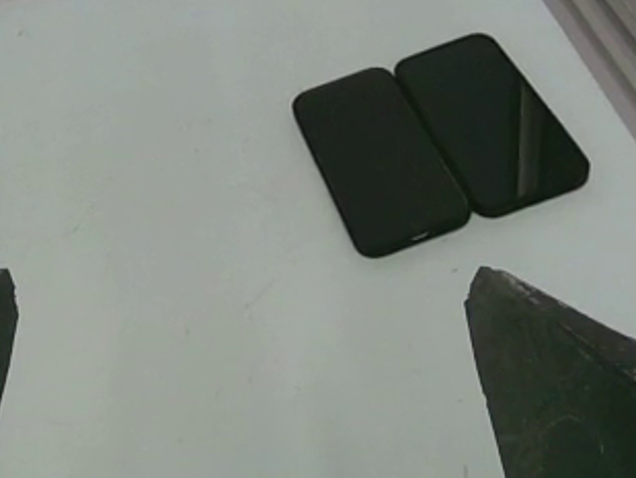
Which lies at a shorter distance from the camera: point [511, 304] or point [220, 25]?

Pretty sure it's point [511, 304].

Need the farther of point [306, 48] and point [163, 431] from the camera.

Probably point [306, 48].

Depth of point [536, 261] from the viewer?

Somewhere near 470 millimetres.

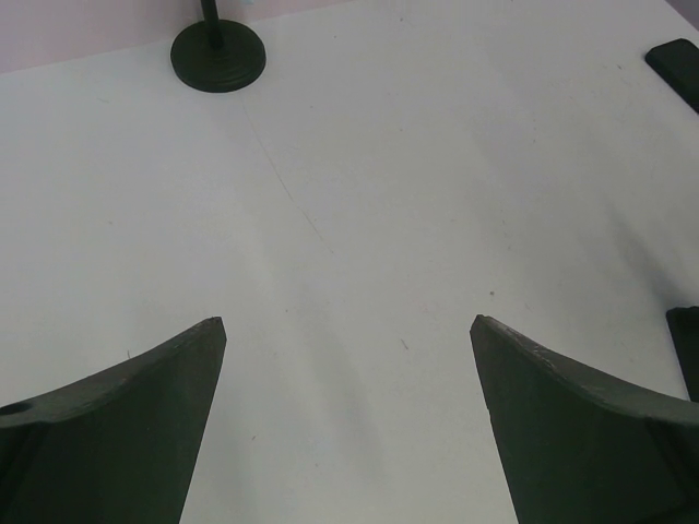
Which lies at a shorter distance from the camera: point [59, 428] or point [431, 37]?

Pretty sure it's point [59, 428].

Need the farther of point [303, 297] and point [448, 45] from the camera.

Probably point [448, 45].

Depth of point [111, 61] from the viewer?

Somewhere near 508 millimetres.

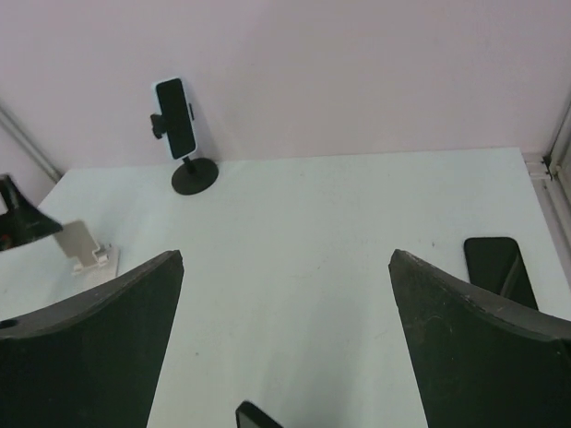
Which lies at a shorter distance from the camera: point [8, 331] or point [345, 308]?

Pretty sure it's point [8, 331].

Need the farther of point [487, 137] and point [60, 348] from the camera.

Probably point [487, 137].

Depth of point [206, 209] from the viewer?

Somewhere near 759 millimetres.

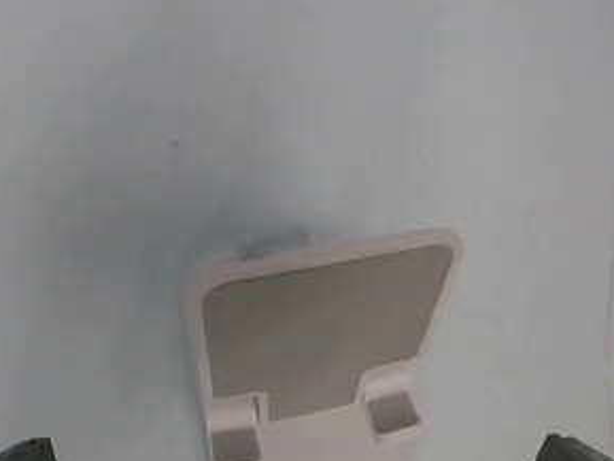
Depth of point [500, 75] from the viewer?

Somewhere near 338 millimetres.

